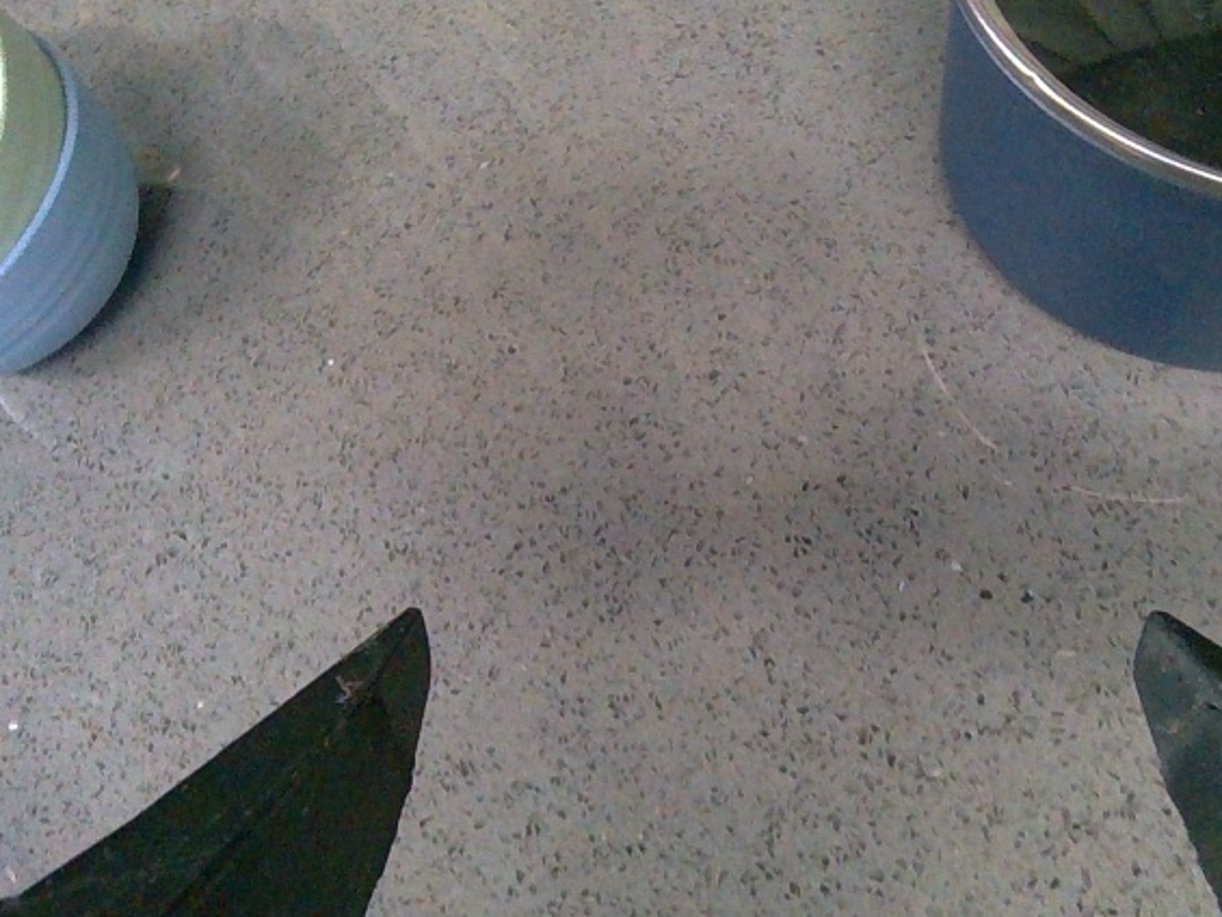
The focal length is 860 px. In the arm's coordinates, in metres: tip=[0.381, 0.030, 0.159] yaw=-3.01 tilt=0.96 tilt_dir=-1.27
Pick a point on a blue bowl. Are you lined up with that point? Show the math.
Blue bowl: at (65, 267)
Going straight down, the gripper lands at: (839, 735)
Offset right in the picture ≈ -0.236 m
Offset up in the picture ≈ 0.139 m
Picture right, in the arm's axes = (cos(yaw), sin(yaw)) = (cos(-3.01), sin(-3.01)) = (-0.991, -0.131)
Picture up, in the arm's axes = (-sin(yaw), cos(yaw)) = (0.131, -0.991)
Move = offset right × picture right + offset up × picture up = -0.236 × (-0.991, -0.131) + 0.139 × (0.131, -0.991) = (0.252, -0.107) m
Goal = tip + move = (0.381, 0.030) + (0.252, -0.107) = (0.633, -0.077) m
Distance to move = √(0.252² + (-0.107)²) = 0.274 m
Lined up (within 0.02 m)? 0.274 ≥ 0.02, so no
